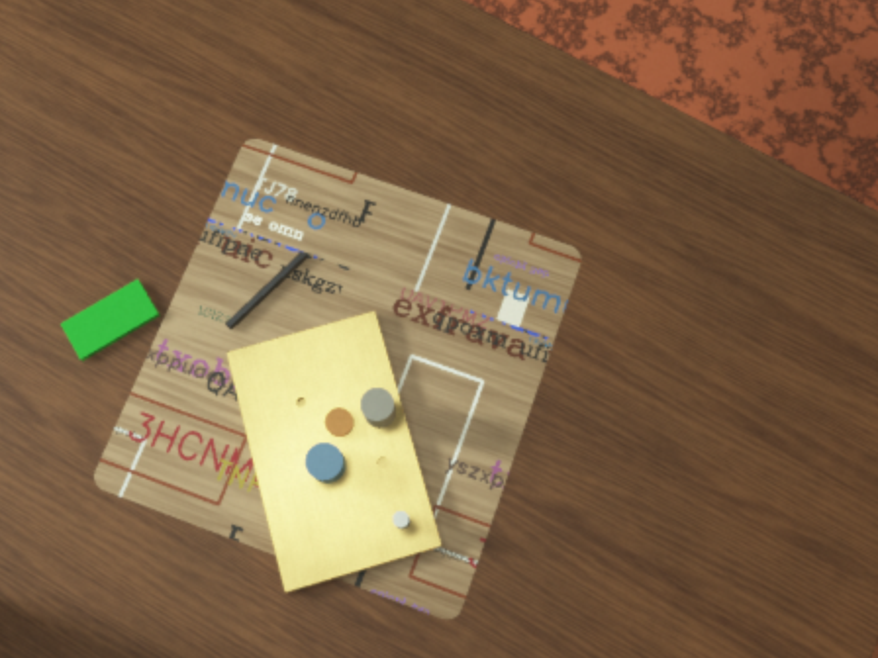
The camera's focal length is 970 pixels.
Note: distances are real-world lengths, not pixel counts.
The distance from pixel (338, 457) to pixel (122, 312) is 211 mm.
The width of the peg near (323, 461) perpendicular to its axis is 27 mm.
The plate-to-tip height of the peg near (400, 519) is 30 mm.
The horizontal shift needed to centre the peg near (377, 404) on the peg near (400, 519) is 83 mm.
